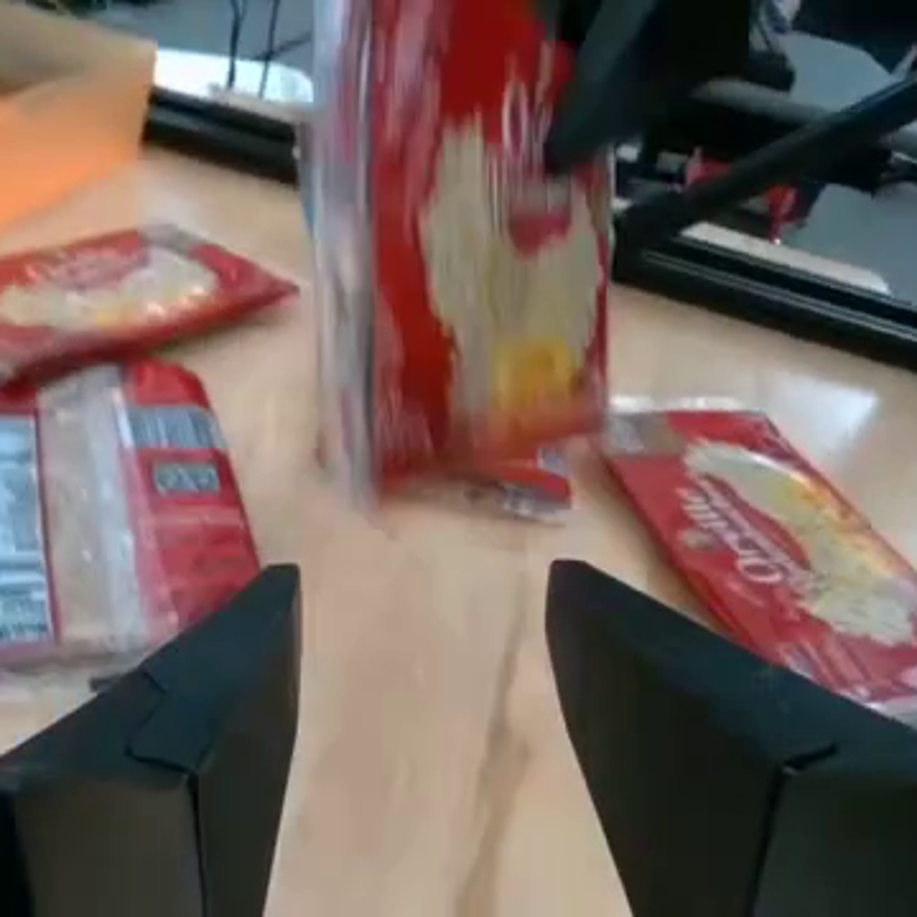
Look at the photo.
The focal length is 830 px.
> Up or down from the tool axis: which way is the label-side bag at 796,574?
down
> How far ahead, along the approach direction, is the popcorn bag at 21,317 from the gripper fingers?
0.256 m
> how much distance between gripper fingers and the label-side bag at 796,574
0.261 m
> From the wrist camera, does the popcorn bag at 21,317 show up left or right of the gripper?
left
